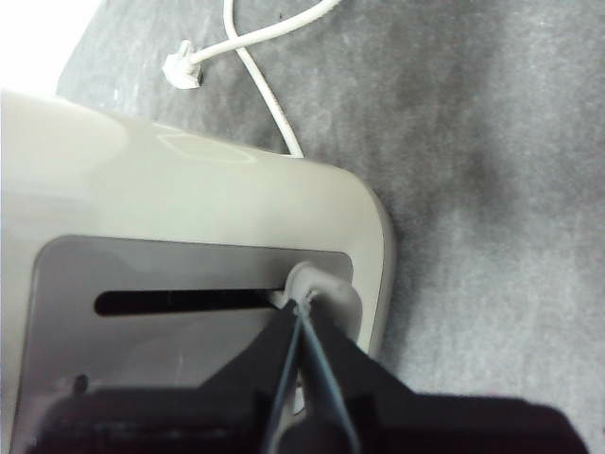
Determine the additional camera distance of the spot at (472, 392) over the spot at (297, 340). [metres] Return JSON.

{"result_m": 0.072}

Need the farther of the spot at (351, 342) and the spot at (357, 26) from the camera. Return JSON.

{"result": "spot at (357, 26)"}

Out of the spot at (575, 200) and the spot at (363, 439), which is closer in? Return JSON.

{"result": "spot at (363, 439)"}

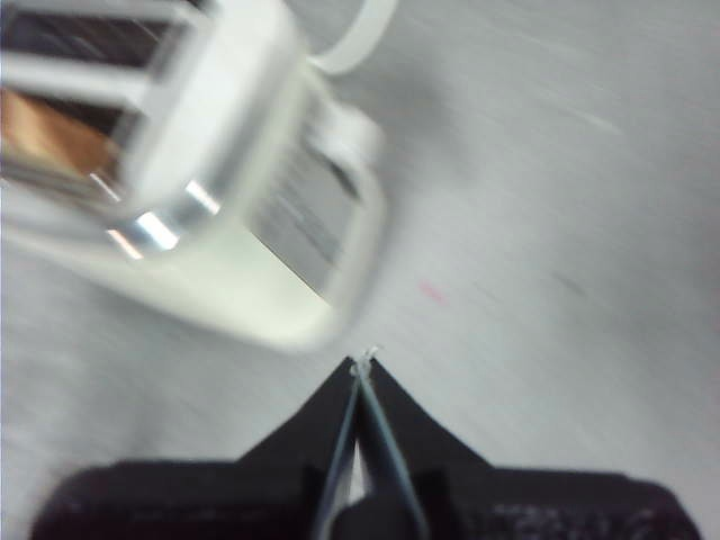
Determine the additional camera distance of the spot at (68, 462) over the spot at (638, 428). [metres] Return JSON.

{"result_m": 0.088}

Need the farther of the spot at (228, 64) and the spot at (68, 348) from the camera. Return JSON.

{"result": "spot at (68, 348)"}

Out of the spot at (334, 458) and the spot at (16, 180), which is closer in? Return JSON.

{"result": "spot at (334, 458)"}

